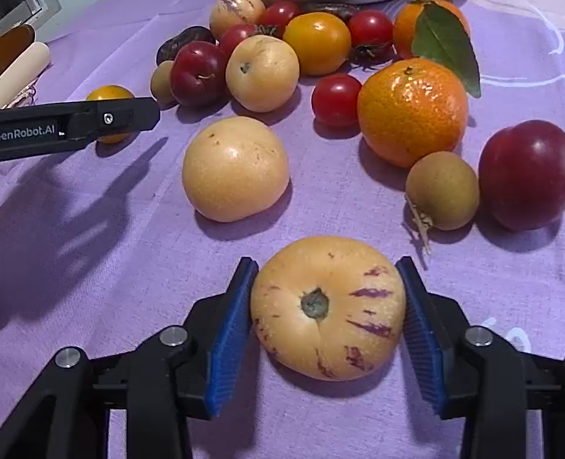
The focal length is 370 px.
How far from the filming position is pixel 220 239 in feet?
0.520

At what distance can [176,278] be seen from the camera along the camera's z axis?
15.3cm

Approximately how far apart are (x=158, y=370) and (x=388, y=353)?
0.060m

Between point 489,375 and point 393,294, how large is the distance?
3.8cm

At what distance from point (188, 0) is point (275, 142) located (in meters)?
0.334

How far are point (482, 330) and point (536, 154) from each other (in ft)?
0.215

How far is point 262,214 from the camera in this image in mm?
160

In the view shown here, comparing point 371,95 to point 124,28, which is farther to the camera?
point 124,28

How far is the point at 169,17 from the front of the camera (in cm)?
33.7

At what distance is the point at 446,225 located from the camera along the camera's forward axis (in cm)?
12.3

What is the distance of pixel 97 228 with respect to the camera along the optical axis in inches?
7.23

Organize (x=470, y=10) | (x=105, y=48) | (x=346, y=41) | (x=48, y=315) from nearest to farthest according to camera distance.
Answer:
(x=48, y=315), (x=346, y=41), (x=470, y=10), (x=105, y=48)

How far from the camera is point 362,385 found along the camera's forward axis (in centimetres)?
11.2

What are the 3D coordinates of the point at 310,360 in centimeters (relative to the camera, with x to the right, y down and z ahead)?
(0.7, 3.6, 9.6)

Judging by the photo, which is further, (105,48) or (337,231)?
(105,48)

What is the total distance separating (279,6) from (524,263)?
22.0 cm

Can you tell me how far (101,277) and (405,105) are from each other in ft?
0.520

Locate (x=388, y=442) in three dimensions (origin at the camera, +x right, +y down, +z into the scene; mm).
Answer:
(31, 70, 100)

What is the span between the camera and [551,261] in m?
0.112

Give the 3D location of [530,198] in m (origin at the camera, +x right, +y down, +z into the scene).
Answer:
(0.083, -0.008, 0.102)

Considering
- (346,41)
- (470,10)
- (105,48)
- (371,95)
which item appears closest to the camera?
(371,95)

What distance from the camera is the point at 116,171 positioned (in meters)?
0.206
